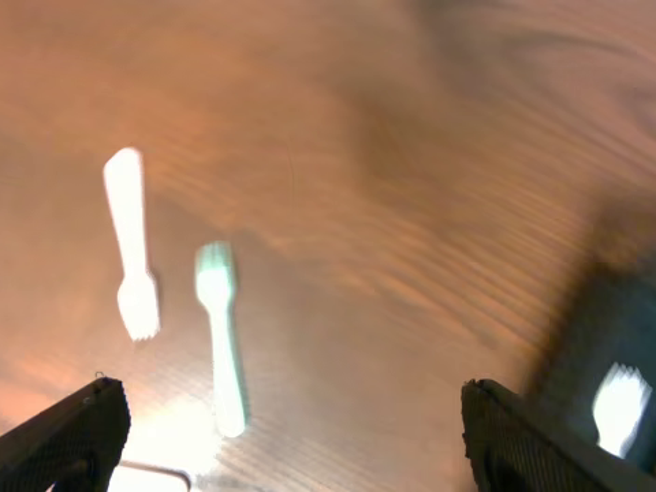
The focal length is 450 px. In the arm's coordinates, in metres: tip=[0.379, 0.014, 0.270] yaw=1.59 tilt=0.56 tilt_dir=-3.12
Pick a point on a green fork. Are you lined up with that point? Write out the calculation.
Green fork: pixel (219, 347)
Spot straight below the gripper: (290, 320)
Offset right in the picture: about -0.059 m
Offset up in the picture: about -0.023 m
Picture right, in the arm's axes = (cos(yaw), sin(yaw)) = (cos(1.59), sin(1.59)) = (-0.019, 1.000)
Picture up, in the arm's axes = (-sin(yaw), cos(yaw)) = (-1.000, -0.019)
Move = offset right * picture right + offset up * picture up = -0.059 * (-0.019, 1.000) + (-0.023) * (-1.000, -0.019) = (0.024, -0.059) m
Target = tip + move = (0.379, 0.014) + (0.024, -0.059) = (0.403, -0.045) m
Distance to move = sqrt(0.024^2 + (-0.059)^2) = 0.064 m
Lined up (within 0.02 m)? 0.064 >= 0.02, so no
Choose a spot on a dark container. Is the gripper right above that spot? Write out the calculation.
Dark container: pixel (643, 357)
Spot straight below the gripper: (290, 320)
Offset right in the picture: about 0.284 m
Offset up in the picture: about -0.026 m
Picture right, in the arm's axes = (cos(yaw), sin(yaw)) = (cos(1.59), sin(1.59)) = (-0.019, 1.000)
Picture up, in the arm's axes = (-sin(yaw), cos(yaw)) = (-1.000, -0.019)
Move = offset right * picture right + offset up * picture up = 0.284 * (-0.019, 1.000) + (-0.026) * (-1.000, -0.019) = (0.021, 0.284) m
Target = tip + move = (0.379, 0.014) + (0.021, 0.284) = (0.400, 0.298) m
Distance to move = sqrt(0.021^2 + 0.284^2) = 0.285 m
Lined up (within 0.02 m)? 0.285 >= 0.02, so no
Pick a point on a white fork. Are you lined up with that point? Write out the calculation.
White fork: pixel (129, 239)
Spot straight below the gripper: (290, 320)
Offset right in the picture: about -0.141 m
Offset up in the picture: about 0.069 m
Picture right, in the arm's axes = (cos(yaw), sin(yaw)) = (cos(1.59), sin(1.59)) = (-0.019, 1.000)
Picture up, in the arm's axes = (-sin(yaw), cos(yaw)) = (-1.000, -0.019)
Move = offset right * picture right + offset up * picture up = -0.141 * (-0.019, 1.000) + 0.069 * (-1.000, -0.019) = (-0.066, -0.142) m
Target = tip + move = (0.379, 0.014) + (-0.066, -0.142) = (0.313, -0.128) m
Distance to move = sqrt((-0.066)^2 + (-0.142)^2) = 0.157 m
Lined up (within 0.02 m)? 0.157 >= 0.02, so no
